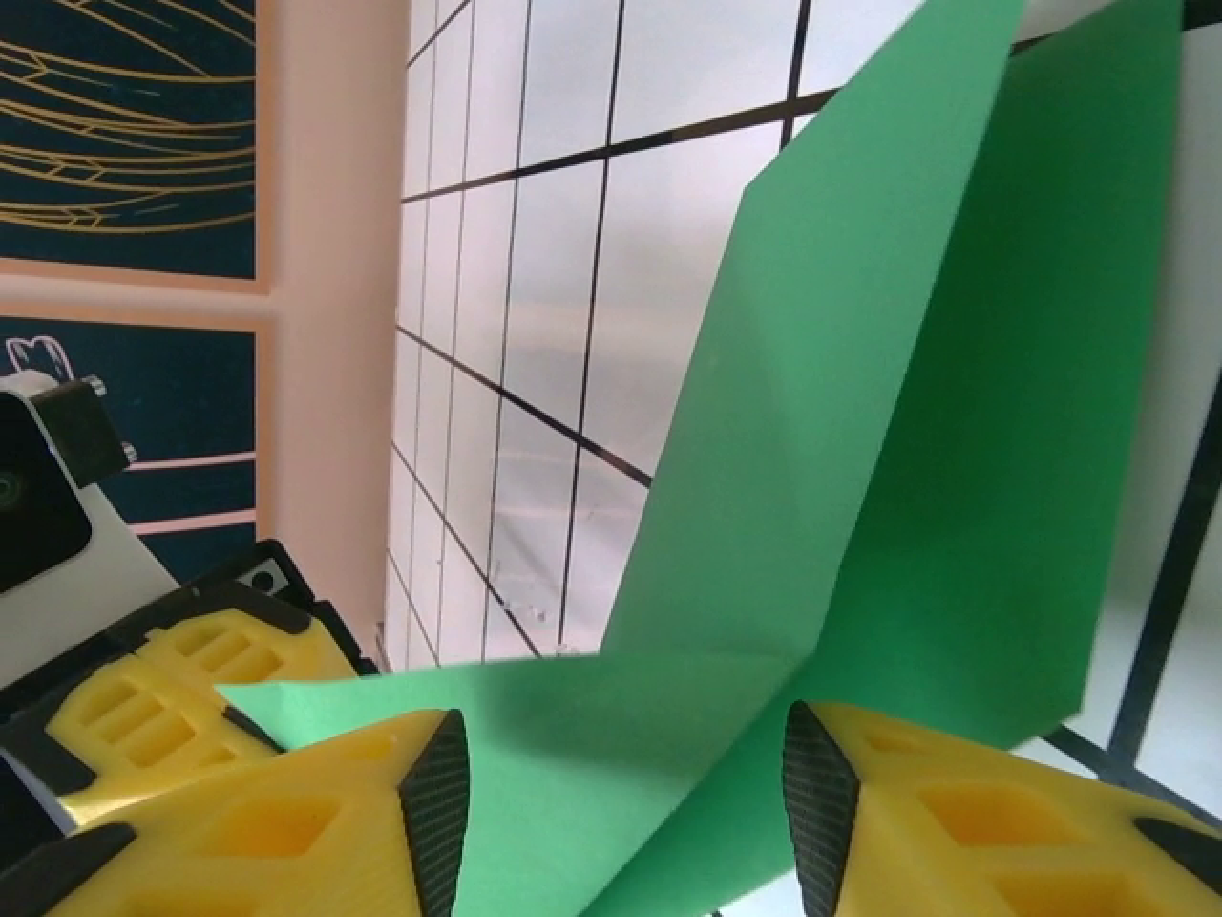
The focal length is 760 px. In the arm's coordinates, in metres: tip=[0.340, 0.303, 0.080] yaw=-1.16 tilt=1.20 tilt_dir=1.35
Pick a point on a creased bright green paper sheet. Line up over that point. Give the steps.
Creased bright green paper sheet: at (881, 514)
Going straight down, the gripper lands at: (969, 697)
Error right in the picture ~ -0.010 m
Error up in the picture ~ 0.029 m
Picture right, in the arm's axes = (cos(yaw), sin(yaw)) = (cos(-1.16), sin(-1.16)) = (0.399, -0.917)
Picture up, in the arm's axes = (-sin(yaw), cos(yaw)) = (0.917, 0.399)
Move = error right * picture right + error up * picture up = -0.010 * (0.399, -0.917) + 0.029 * (0.917, 0.399) = (0.023, 0.021) m
Goal = tip + move = (0.340, 0.303) + (0.023, 0.021) = (0.363, 0.324) m
Distance to move = sqrt(0.023**2 + 0.021**2) = 0.031 m
Already lined up (within 0.02 m)? 0.031 >= 0.02, so no
